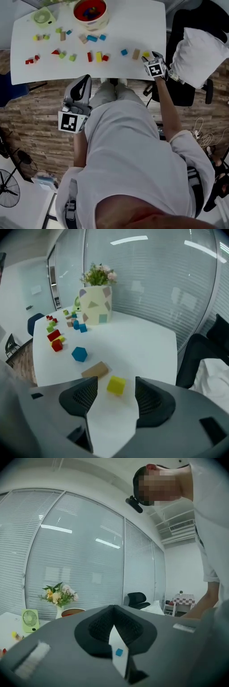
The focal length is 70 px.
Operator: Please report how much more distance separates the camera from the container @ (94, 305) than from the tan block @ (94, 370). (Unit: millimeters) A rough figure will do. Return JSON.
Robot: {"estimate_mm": 130}
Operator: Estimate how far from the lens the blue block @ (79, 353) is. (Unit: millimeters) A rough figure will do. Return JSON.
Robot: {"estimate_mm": 173}
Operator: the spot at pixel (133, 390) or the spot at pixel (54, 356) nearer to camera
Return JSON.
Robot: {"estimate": "spot at pixel (133, 390)"}
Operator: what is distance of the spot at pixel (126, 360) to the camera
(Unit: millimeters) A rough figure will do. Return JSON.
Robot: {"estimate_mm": 193}
